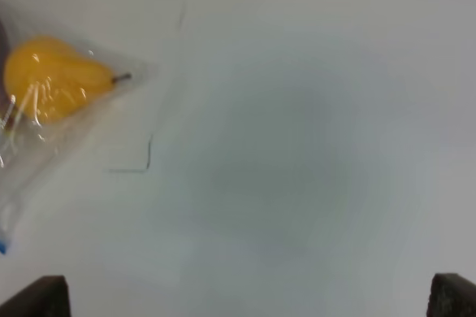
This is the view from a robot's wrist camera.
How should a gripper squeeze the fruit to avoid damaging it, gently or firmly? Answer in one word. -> Gently
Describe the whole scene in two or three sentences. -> A yellow pear in a see-through bag lies at the upper left of a pale, mostly empty surface. A thin dark L-shaped mark is on the surface near it. The dark tips of the gripper show at the two bottom corners.
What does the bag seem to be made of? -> Clear plastic
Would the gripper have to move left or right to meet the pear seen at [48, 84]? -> left
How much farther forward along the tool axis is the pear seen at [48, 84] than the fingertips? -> approximately 14.6 inches
